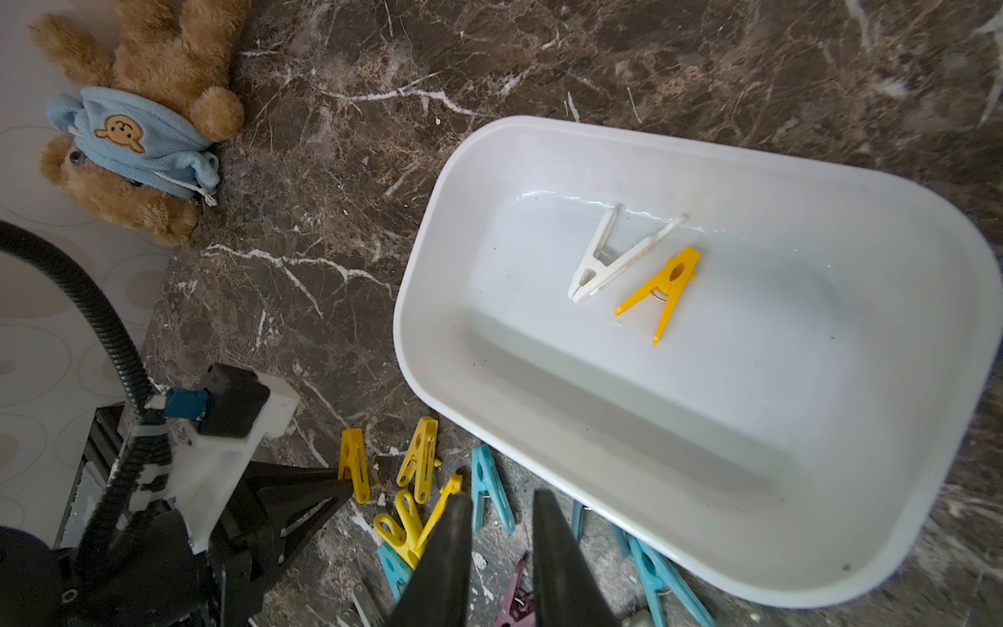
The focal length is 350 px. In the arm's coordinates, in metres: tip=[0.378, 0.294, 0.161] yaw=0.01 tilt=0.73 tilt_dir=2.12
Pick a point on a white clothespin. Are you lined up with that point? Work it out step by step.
White clothespin: at (599, 266)
Going straight down, the gripper lands at: (593, 429)
Offset right in the image ≈ 0.009 m
Offset up in the image ≈ 0.094 m
Image right, in the arm's axes = (cos(yaw), sin(yaw)) = (cos(0.01), sin(0.01)) = (1.000, 0.010)
Image up, in the arm's axes = (-sin(yaw), cos(yaw)) = (-0.010, 1.000)
Move = offset right × image right + offset up × image up = 0.009 × (1.000, 0.010) + 0.094 × (-0.010, 1.000) = (0.008, 0.094) m
Goal = tip + move = (0.378, 0.294) + (0.008, 0.094) = (0.386, 0.388) m
Length of the move = √(0.008² + 0.094²) = 0.094 m
Lined up (within 0.02 m)? 0.094 ≥ 0.02, so no
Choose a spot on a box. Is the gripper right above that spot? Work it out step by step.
Box: at (423, 304)
Going straight down, the gripper lands at: (593, 429)
Offset right in the image ≈ -0.099 m
Offset up in the image ≈ 0.074 m
Image right, in the arm's axes = (cos(yaw), sin(yaw)) = (cos(0.01), sin(0.01)) = (1.000, 0.010)
Image up, in the arm's axes = (-sin(yaw), cos(yaw)) = (-0.010, 1.000)
Move = offset right × image right + offset up × image up = -0.099 × (1.000, 0.010) + 0.074 × (-0.010, 1.000) = (-0.100, 0.073) m
Goal = tip + move = (0.378, 0.294) + (-0.100, 0.073) = (0.278, 0.367) m
Length of the move = √((-0.100)² + 0.073²) = 0.124 m
Lined up (within 0.02 m)? 0.124 ≥ 0.02, so no
